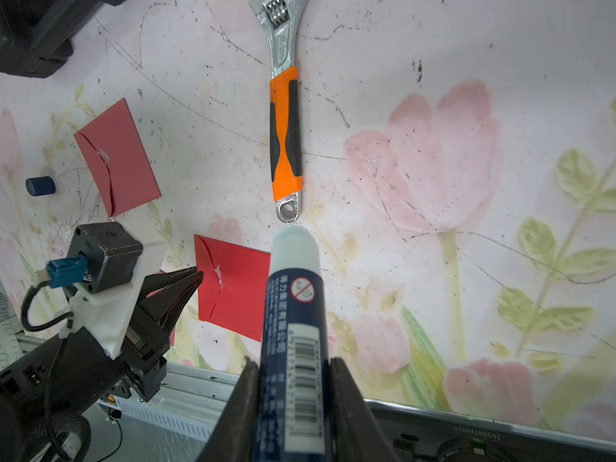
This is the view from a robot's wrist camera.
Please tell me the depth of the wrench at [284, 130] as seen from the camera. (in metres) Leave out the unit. 0.216
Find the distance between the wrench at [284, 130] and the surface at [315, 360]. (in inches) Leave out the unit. 7.0
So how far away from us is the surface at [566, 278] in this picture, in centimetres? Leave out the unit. 19.5
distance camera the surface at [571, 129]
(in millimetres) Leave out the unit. 172
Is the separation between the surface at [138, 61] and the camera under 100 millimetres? no
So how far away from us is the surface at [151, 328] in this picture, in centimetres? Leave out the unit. 20.6
